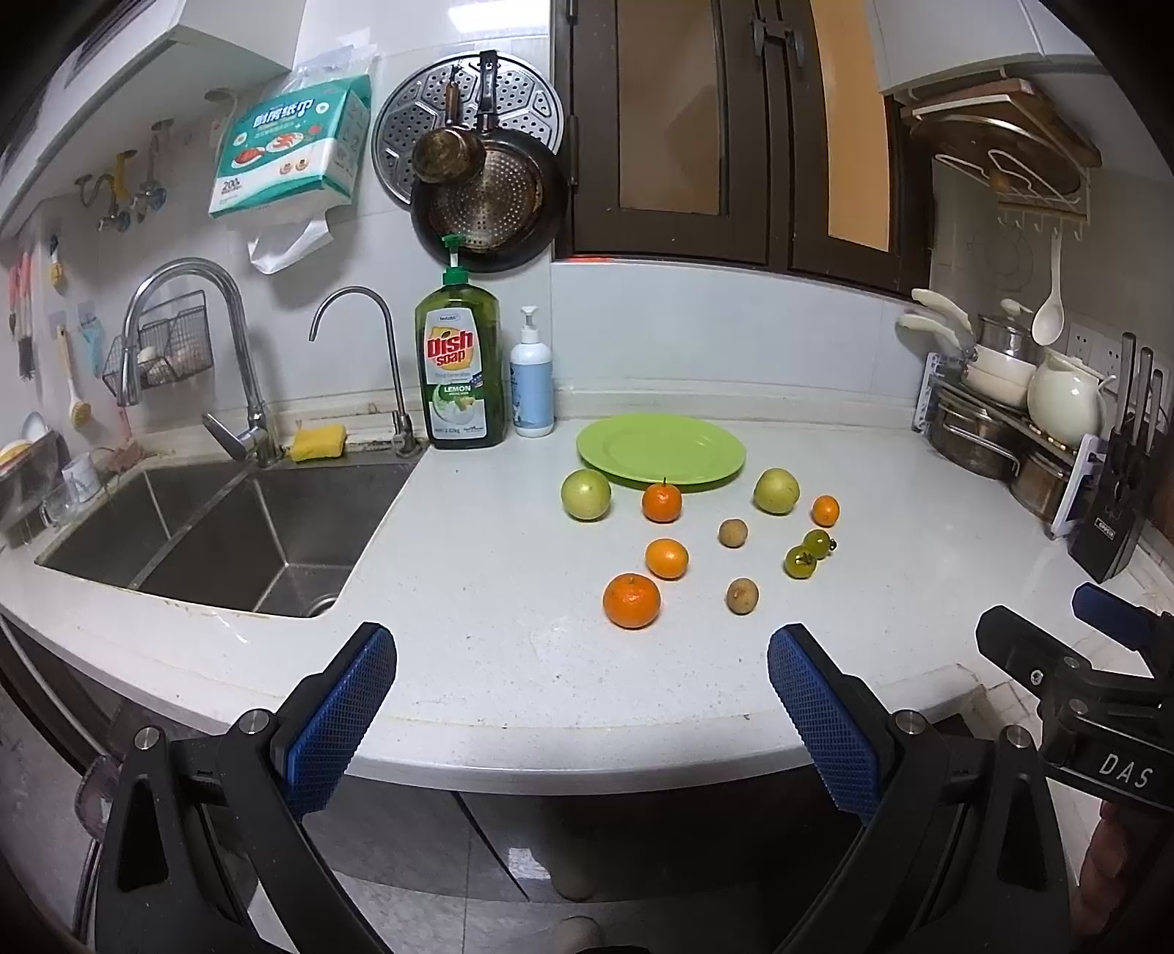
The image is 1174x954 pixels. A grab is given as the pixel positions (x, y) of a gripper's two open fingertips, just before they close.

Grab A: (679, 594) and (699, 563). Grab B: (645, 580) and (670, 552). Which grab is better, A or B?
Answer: B

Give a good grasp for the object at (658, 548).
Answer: [[632, 556], [699, 578]]

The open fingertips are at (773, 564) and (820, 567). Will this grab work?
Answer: Yes

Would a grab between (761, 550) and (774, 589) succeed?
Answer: No

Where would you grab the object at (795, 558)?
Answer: [[768, 569], [828, 572]]

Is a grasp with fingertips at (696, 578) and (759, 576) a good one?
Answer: No

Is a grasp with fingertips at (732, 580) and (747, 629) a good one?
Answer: Yes

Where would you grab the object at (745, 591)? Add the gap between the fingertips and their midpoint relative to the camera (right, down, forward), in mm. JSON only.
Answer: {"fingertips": [[698, 599], [781, 606]], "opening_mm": 69, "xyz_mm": [127, 84, 338]}

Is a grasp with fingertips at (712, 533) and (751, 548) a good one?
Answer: Yes

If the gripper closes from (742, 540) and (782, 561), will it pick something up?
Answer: No

